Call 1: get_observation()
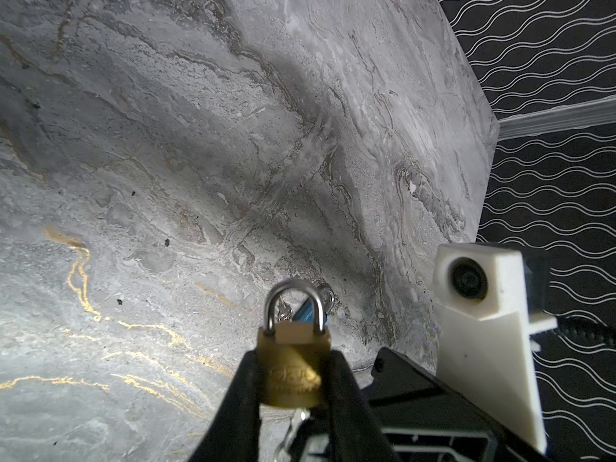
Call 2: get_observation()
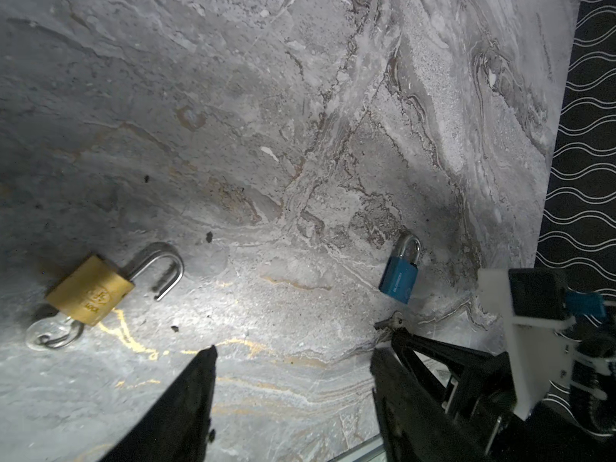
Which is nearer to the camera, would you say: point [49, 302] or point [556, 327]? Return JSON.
{"estimate": "point [49, 302]"}
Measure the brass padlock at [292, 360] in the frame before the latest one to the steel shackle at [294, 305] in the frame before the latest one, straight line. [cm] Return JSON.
{"estimate_cm": 23.1}
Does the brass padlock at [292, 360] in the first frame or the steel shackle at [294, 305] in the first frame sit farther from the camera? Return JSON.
{"estimate": "steel shackle"}
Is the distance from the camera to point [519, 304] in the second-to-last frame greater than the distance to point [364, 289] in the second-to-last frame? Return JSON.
{"estimate": false}
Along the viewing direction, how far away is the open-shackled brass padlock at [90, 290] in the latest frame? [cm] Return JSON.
{"estimate_cm": 11.5}
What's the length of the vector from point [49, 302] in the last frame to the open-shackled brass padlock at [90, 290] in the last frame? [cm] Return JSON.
{"estimate_cm": 1.4}
